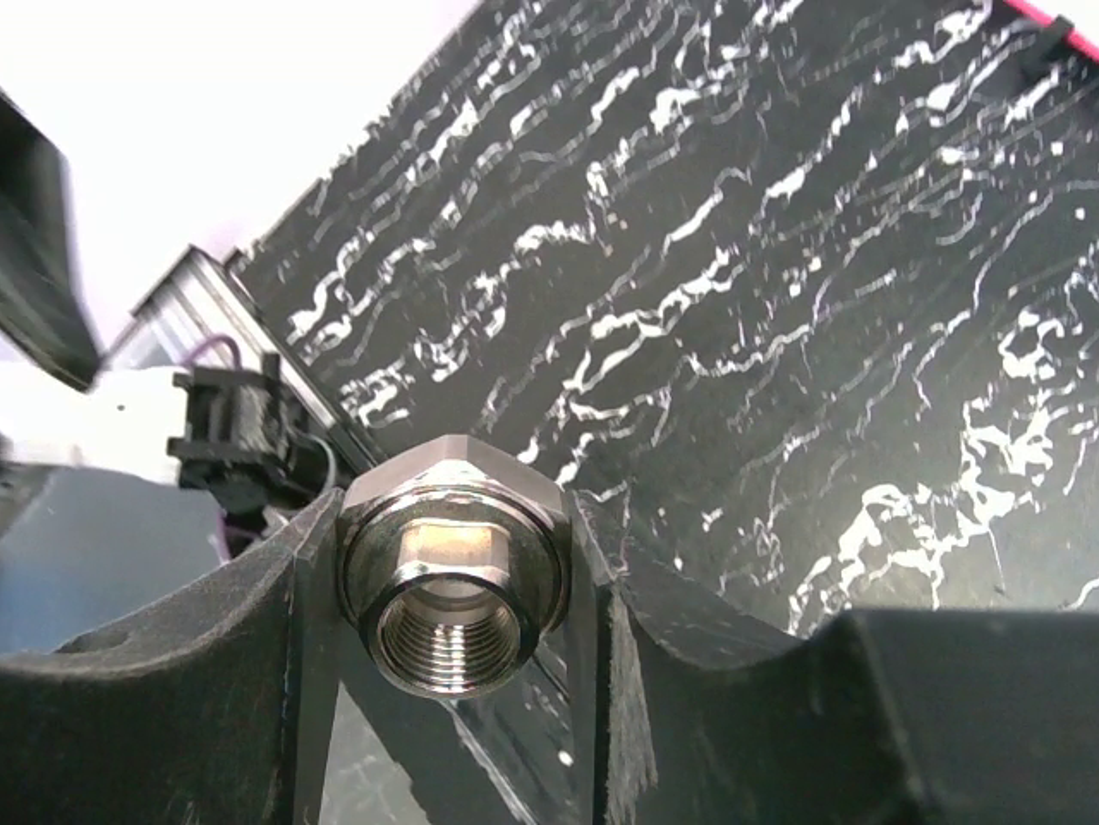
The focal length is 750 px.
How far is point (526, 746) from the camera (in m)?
0.465
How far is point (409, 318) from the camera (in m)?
0.618
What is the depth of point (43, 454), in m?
0.445
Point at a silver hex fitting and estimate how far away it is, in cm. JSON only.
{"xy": [450, 519], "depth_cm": 11.9}
